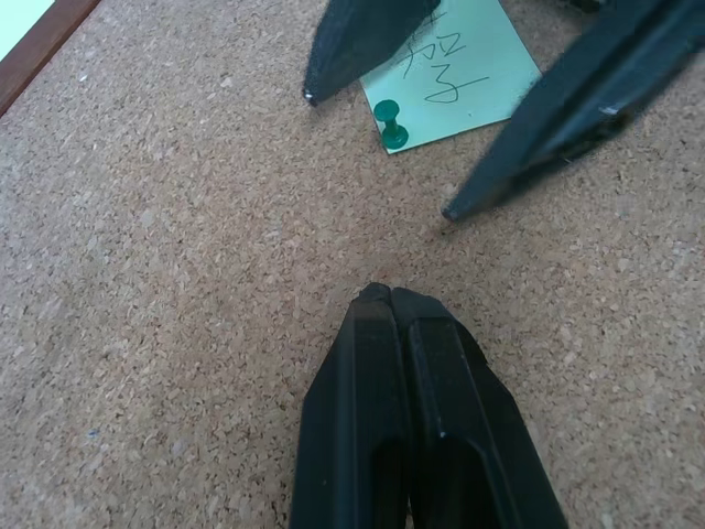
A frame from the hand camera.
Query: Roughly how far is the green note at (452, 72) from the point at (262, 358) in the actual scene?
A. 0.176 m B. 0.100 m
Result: B.
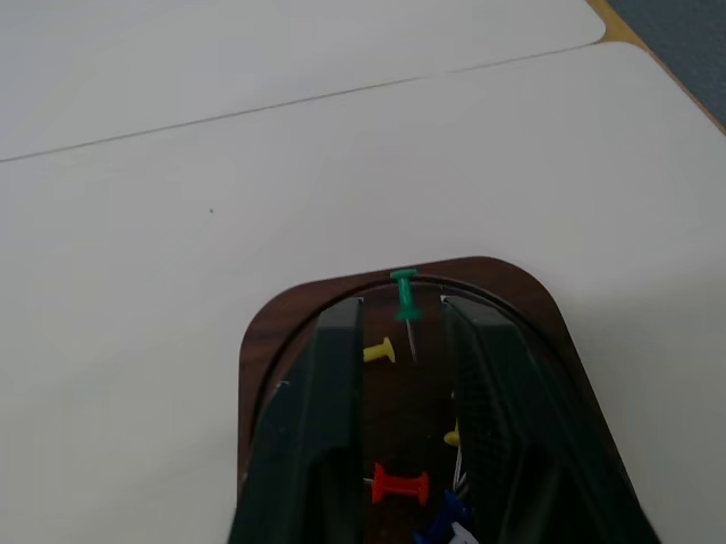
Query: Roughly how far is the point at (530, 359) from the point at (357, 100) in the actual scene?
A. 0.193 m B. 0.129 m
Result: A.
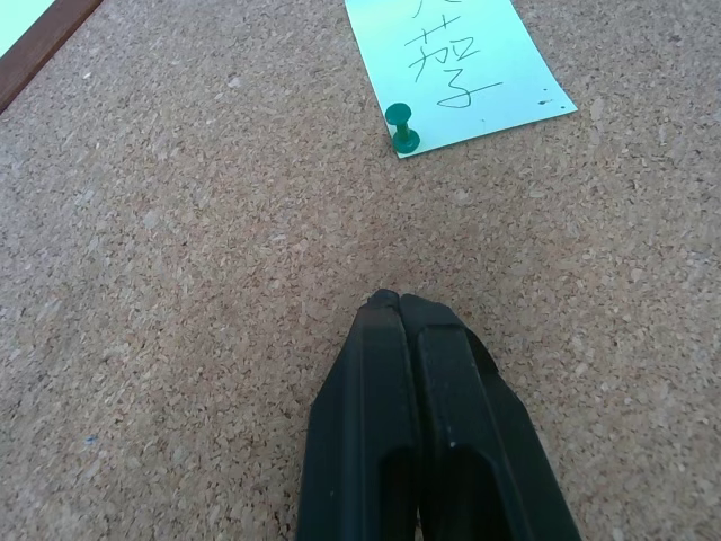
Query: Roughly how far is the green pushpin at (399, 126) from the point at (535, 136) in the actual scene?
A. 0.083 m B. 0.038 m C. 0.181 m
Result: B.
